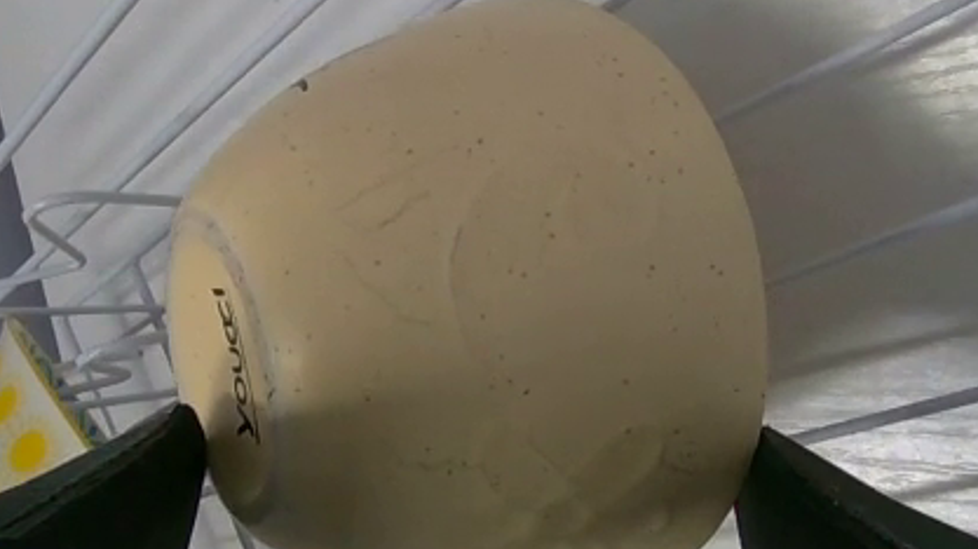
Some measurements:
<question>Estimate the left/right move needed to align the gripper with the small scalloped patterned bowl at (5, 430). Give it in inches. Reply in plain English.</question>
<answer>The lateral offset of the small scalloped patterned bowl at (5, 430) from the gripper fingertips is 4.6 in to the left.</answer>
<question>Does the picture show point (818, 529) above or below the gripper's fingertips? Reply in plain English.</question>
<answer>In the picture, point (818, 529) is below the gripper's fingertips.</answer>
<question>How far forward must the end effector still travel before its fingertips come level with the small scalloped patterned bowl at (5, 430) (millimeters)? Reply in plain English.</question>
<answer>In the gripper's forward direction, the gap from the tips to the small scalloped patterned bowl at (5, 430) measures 40 mm.</answer>
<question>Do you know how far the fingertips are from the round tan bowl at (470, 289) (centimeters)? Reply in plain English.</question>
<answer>From the end effector fingertips to the round tan bowl at (470, 289) it is 4.3 cm.</answer>
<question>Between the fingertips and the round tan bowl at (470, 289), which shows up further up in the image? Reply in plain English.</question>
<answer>The round tan bowl at (470, 289) is further up in the image.</answer>
